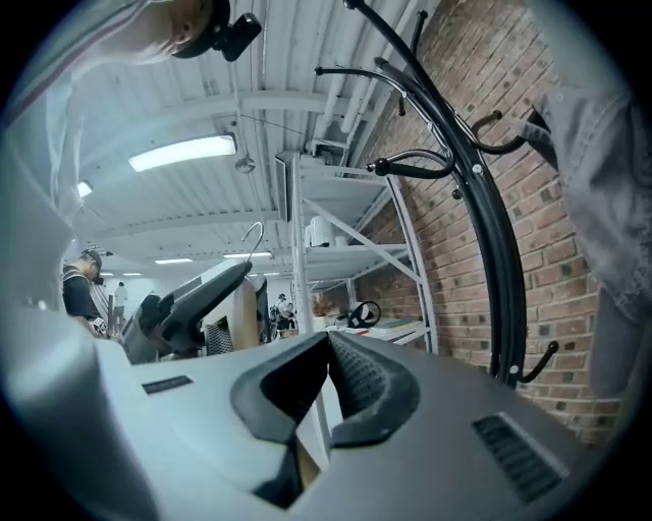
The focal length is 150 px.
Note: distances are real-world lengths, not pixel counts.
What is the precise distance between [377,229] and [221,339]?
1.269m

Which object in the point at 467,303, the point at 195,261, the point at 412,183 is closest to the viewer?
the point at 467,303

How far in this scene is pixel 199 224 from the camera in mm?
2335

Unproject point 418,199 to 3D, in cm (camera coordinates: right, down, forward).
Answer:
(52.9, -33.0, 79.0)

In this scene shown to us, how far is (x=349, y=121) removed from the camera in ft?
3.235

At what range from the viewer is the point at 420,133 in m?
0.672

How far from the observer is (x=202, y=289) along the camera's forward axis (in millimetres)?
118

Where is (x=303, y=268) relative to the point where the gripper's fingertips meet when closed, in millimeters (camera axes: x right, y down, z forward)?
(-85, -9, 483)

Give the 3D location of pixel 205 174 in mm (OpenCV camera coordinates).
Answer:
(-1632, -1108, 1612)

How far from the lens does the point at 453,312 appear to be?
0.599 m

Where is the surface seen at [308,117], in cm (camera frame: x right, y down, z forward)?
(-18.8, -140.7, 123.9)

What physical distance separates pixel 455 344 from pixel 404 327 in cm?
28.1

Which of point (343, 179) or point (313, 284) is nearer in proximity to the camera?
point (343, 179)

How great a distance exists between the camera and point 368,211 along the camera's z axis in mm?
1183

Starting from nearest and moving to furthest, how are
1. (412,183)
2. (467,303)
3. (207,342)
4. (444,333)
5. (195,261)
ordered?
(207,342)
(467,303)
(444,333)
(412,183)
(195,261)

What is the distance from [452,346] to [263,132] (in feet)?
7.603

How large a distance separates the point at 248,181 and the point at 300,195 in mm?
1781

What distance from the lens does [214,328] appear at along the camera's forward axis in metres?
0.139

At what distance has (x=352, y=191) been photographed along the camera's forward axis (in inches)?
37.87

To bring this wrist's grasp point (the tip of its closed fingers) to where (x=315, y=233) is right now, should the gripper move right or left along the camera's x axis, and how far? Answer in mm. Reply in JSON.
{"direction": "left", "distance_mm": 61}

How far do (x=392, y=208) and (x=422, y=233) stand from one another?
325 millimetres

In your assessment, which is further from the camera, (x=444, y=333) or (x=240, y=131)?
(x=240, y=131)

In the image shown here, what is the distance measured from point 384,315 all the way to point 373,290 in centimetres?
25.3

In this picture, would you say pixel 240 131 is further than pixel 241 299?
Yes

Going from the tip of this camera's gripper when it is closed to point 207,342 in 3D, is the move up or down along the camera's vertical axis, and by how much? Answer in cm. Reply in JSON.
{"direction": "down", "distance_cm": 3.8}

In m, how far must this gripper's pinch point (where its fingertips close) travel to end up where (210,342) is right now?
0.123

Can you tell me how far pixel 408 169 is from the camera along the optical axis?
15.9 cm
